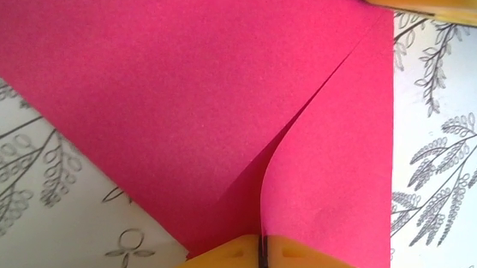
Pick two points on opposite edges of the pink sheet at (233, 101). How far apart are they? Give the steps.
Physical size ≈ 10.1 cm
Edge pixels: (29, 101), (392, 101)
Size in the image = 392 - 29 = 363 px
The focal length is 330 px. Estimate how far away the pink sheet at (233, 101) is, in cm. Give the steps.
Depth = focal length × physical size / size in the image = 330 × 10.1 / 363 = 9.2 cm
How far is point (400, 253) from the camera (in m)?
0.116
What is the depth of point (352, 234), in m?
0.106
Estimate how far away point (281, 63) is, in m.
0.093
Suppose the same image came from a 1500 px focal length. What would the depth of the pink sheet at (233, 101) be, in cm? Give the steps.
Depth = focal length × physical size / size in the image = 1500 × 10.1 / 363 = 41.7 cm
